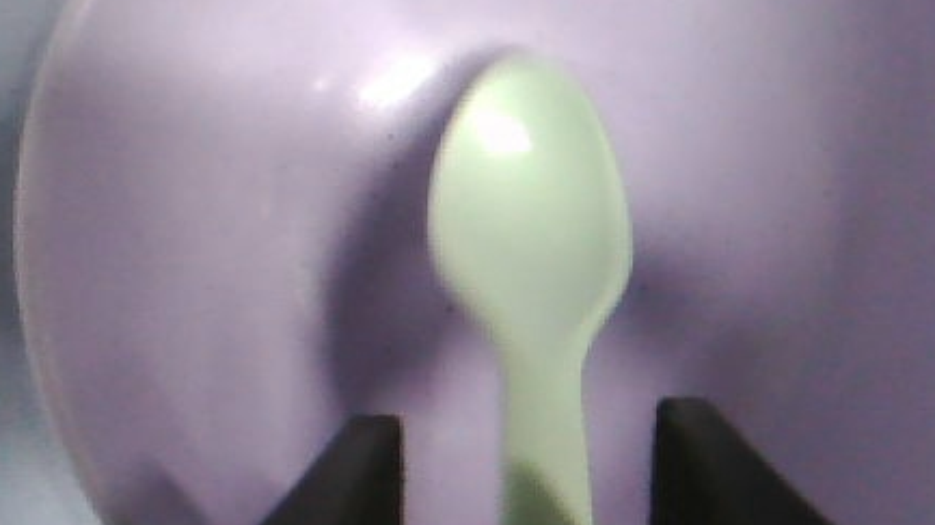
Image up/down needed from the gripper axis for the purple bowl = Up.
